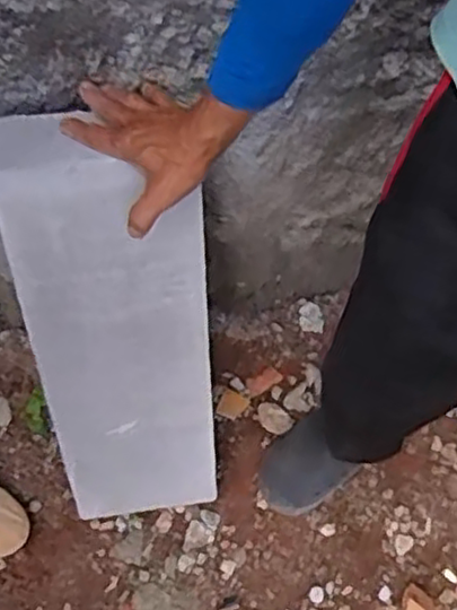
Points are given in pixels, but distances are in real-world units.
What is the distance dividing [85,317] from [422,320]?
39.2cm

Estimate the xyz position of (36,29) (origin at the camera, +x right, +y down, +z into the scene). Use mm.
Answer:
(-178, -255, 728)

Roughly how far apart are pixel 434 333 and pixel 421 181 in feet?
0.434

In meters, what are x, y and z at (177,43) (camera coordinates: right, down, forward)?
(-0.050, -0.258, 0.772)

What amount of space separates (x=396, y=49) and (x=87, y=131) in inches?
13.41

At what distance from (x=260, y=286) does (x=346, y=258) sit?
14.2cm

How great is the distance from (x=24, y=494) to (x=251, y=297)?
45.8 cm

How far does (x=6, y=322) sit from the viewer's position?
4.001ft

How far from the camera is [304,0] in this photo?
0.530 meters

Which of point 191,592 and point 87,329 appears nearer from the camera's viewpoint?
point 87,329

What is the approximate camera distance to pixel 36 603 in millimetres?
1091

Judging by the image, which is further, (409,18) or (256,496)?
(256,496)

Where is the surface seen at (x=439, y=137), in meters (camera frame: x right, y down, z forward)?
(0.152, -0.120, 0.559)

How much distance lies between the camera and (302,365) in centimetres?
125.1

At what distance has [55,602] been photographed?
109.0 centimetres

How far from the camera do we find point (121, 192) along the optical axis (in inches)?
29.25

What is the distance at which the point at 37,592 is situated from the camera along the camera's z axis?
43.07 inches

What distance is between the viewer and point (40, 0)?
2.312 feet

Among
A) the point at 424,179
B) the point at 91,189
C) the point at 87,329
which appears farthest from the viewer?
the point at 87,329

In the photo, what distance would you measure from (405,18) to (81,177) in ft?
1.210

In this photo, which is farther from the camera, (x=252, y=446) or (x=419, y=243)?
(x=252, y=446)

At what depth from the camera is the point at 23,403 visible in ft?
4.009

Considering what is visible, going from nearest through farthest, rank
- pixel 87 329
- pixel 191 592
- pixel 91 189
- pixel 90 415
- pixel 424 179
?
1. pixel 424 179
2. pixel 91 189
3. pixel 87 329
4. pixel 90 415
5. pixel 191 592
